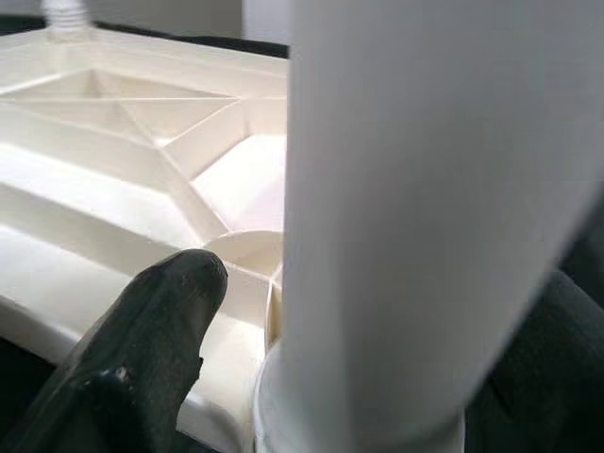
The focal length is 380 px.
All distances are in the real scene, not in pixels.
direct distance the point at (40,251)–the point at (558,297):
19.3 centimeters
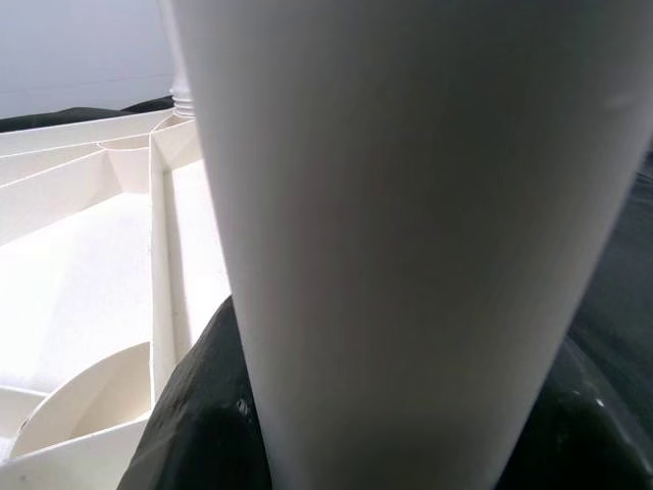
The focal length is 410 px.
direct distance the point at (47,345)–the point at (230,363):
17.5 centimeters
